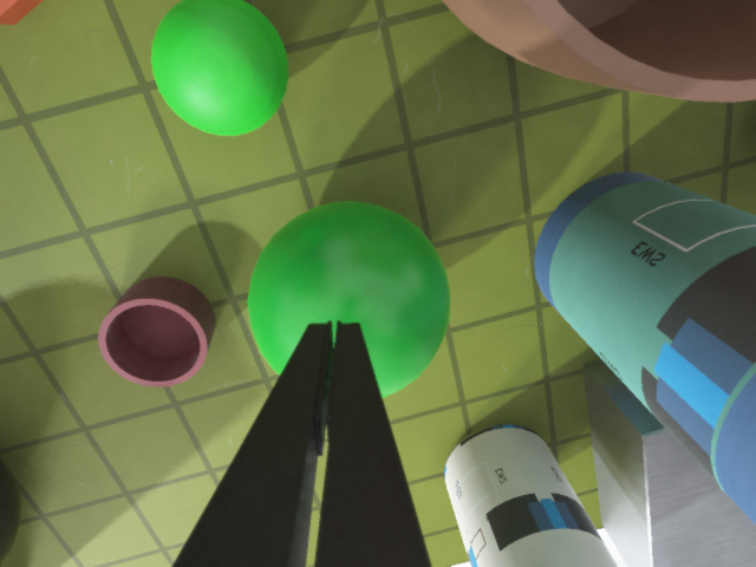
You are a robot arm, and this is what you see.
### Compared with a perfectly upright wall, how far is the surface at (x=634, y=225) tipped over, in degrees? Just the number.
0

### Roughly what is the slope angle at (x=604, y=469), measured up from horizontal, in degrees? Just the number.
90

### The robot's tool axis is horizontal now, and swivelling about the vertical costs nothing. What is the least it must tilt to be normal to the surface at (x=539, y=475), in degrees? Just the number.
0

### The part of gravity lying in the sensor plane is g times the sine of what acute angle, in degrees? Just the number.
26

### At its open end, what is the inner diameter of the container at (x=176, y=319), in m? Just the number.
0.03

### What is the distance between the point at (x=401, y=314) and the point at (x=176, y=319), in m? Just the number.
0.10

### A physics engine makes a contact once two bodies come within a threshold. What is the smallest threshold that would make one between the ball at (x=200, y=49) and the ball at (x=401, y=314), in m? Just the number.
0.03

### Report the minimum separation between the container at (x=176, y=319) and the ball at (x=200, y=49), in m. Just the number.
0.06

